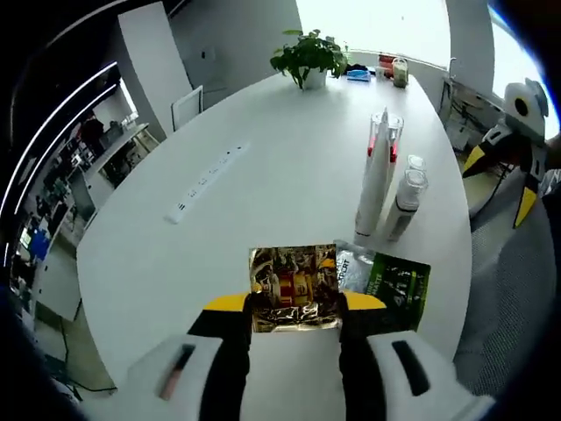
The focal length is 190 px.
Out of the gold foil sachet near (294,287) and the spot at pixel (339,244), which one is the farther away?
The spot at pixel (339,244), I'd say.
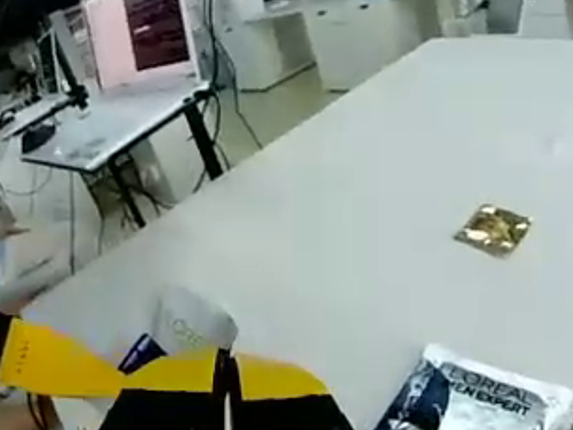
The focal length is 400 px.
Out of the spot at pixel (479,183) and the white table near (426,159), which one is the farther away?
The white table near (426,159), I'd say.
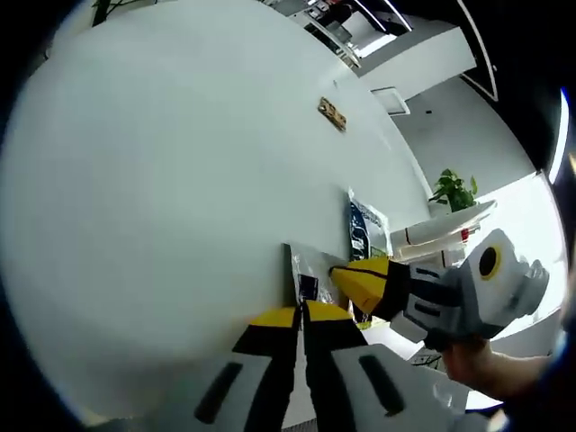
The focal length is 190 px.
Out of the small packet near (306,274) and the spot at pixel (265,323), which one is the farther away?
The small packet near (306,274), I'd say.
